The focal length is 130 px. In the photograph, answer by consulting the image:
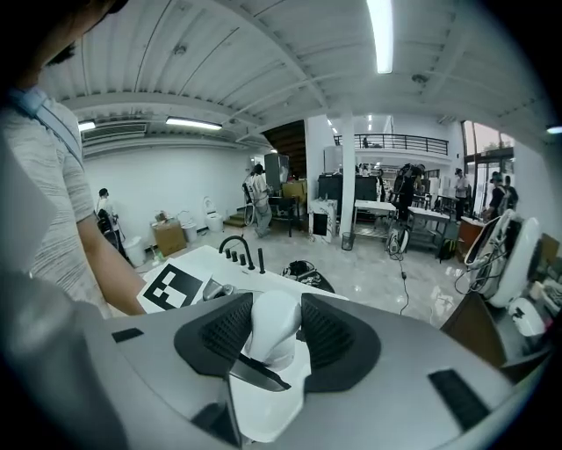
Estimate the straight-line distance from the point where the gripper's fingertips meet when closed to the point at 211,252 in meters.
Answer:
1.367

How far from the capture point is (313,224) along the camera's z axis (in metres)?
2.586

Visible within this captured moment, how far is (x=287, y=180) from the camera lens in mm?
3740

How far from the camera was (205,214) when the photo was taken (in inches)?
144.87

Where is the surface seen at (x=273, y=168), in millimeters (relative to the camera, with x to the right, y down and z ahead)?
(-86, -1651, 3434)

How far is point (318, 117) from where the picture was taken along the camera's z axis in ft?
9.427

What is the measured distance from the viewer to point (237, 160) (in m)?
4.333

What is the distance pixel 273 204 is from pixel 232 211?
221.6cm

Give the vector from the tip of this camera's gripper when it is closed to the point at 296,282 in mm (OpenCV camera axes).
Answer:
(137, 302, 720)

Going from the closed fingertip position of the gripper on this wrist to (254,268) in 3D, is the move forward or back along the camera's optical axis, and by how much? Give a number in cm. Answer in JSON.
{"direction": "forward", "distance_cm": 87.5}

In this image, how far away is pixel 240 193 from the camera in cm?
471.0

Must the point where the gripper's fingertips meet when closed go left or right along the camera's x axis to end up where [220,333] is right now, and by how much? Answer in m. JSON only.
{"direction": "left", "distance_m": 0.026}

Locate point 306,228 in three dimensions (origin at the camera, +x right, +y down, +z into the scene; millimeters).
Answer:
(720, -9, 3189)

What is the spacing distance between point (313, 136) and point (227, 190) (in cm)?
311.4

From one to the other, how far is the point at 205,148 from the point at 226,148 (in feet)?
2.560

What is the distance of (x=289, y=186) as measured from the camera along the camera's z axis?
3.132 metres

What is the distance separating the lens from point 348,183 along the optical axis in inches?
96.99

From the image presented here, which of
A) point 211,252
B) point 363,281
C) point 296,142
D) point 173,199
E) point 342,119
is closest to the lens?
point 211,252

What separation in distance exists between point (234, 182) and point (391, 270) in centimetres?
484.1

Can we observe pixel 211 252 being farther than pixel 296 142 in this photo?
No

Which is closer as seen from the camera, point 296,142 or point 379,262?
point 379,262

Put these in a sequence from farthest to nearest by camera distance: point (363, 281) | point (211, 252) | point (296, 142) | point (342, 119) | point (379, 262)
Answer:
point (296, 142) → point (342, 119) → point (379, 262) → point (363, 281) → point (211, 252)

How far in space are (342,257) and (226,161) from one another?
4358 millimetres

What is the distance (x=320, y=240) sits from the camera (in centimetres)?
259.8

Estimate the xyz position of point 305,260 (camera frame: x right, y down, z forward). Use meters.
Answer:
(0.460, 0.520, 2.074)

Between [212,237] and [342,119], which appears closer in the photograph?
[342,119]

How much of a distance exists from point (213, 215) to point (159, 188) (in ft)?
5.406
